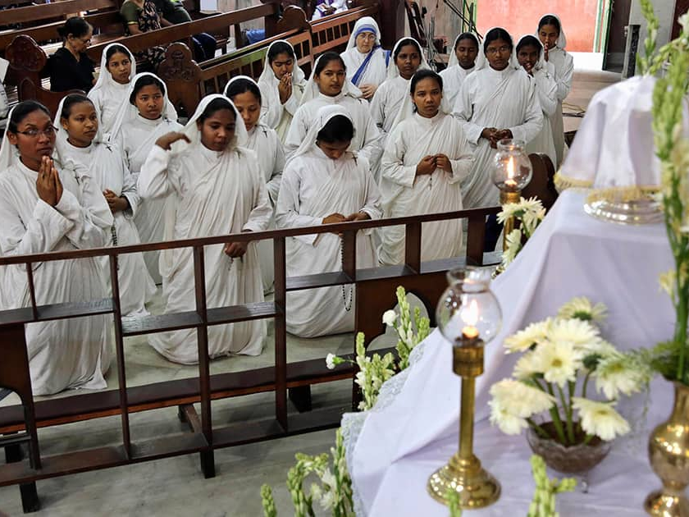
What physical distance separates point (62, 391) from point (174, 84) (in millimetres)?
3053

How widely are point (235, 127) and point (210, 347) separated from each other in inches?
49.8

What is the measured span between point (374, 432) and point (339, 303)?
3.16 metres

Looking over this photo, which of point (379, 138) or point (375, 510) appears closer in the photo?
point (375, 510)

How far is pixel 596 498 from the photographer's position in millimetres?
1731

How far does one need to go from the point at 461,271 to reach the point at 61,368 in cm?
340

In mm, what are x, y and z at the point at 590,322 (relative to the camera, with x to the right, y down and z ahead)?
(522, 136, 1762)

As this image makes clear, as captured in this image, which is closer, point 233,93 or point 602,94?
point 602,94

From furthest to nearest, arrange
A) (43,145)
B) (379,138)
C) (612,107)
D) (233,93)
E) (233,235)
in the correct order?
1. (379,138)
2. (233,93)
3. (43,145)
4. (233,235)
5. (612,107)

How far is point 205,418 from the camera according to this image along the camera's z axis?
368 centimetres

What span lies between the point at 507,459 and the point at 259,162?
13.5 feet

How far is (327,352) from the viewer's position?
16.5ft

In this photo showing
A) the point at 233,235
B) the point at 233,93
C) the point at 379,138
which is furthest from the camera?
the point at 379,138

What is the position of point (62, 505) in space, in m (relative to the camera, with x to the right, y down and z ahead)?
(-1.21, 1.06, 3.63)

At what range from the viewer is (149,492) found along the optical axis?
12.2 ft

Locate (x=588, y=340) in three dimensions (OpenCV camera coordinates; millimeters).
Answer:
(473, 160, 1613)

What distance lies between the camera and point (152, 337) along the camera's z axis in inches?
197

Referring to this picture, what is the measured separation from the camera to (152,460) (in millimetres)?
3782

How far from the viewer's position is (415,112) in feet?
19.4

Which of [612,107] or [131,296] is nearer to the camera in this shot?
[612,107]

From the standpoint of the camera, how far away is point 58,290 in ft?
14.5

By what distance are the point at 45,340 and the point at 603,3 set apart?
1746cm

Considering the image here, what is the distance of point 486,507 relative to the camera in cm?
171
